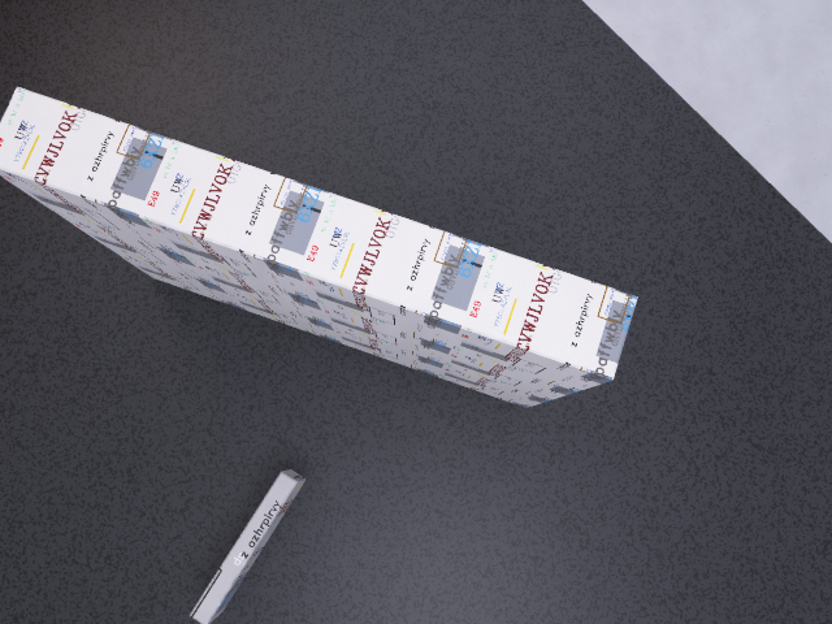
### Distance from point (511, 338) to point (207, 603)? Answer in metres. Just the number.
0.231

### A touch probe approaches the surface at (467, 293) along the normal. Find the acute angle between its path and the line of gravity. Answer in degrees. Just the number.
0

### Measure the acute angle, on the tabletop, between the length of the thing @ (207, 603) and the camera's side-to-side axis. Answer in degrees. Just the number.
58

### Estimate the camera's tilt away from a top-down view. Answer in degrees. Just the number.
10

